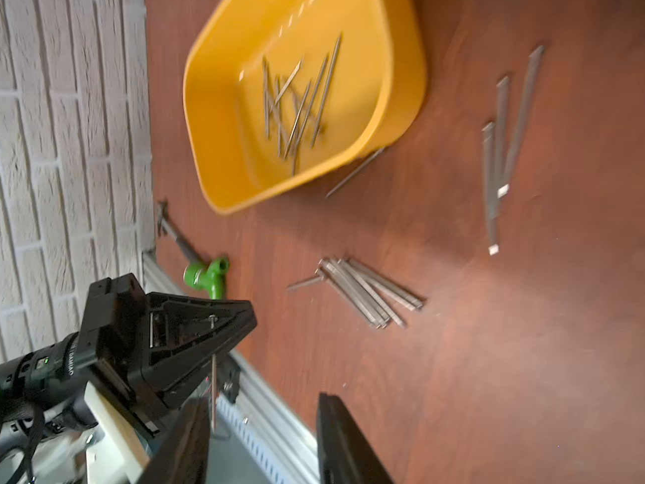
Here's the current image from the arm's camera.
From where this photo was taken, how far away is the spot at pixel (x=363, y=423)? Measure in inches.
About 13.4 in.
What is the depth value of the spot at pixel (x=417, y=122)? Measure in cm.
Depth: 23.9 cm.
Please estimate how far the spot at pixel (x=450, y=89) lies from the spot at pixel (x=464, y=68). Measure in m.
Roughly 0.012 m in a straight line.
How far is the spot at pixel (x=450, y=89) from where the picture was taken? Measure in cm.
Around 22.1 cm.
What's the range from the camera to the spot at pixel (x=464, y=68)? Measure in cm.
21.3 cm or so.
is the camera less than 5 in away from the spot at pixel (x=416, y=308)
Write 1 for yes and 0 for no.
0
